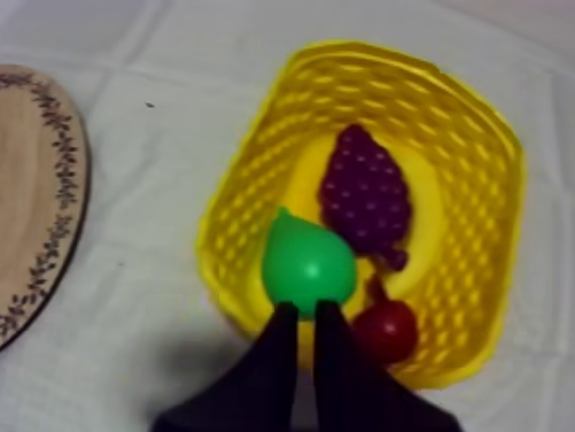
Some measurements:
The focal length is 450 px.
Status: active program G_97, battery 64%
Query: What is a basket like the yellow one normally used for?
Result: It is normally used for holding or carrying things such as fruit.
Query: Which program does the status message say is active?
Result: The active program is G_97.
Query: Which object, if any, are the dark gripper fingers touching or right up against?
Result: The gripper fingers are at the green pear-shaped toy, and seem to be touching it or about to grasp it.
Query: Could you work out the distance between the grapes at (364,195) and pixel (302,151)? Tell me briefly.
Result: Around 76 mm, point to point.
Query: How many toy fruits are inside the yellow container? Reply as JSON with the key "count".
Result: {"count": 3}
